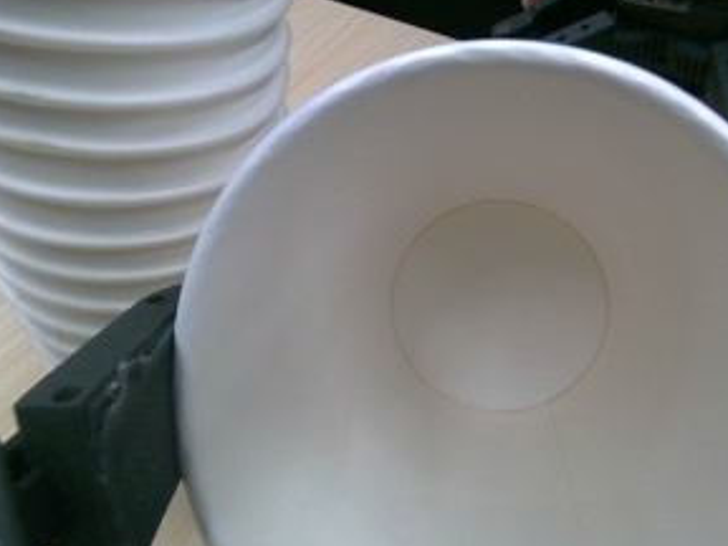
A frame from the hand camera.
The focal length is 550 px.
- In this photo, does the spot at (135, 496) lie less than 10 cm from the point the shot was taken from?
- Yep.
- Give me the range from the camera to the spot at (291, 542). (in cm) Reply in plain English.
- Depth: 8.4 cm.
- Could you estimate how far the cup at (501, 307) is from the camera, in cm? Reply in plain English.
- About 10.5 cm from the camera.
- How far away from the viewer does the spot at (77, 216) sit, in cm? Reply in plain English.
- 13.4 cm from the camera.
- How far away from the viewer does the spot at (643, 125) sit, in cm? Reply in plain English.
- Around 6.6 cm.
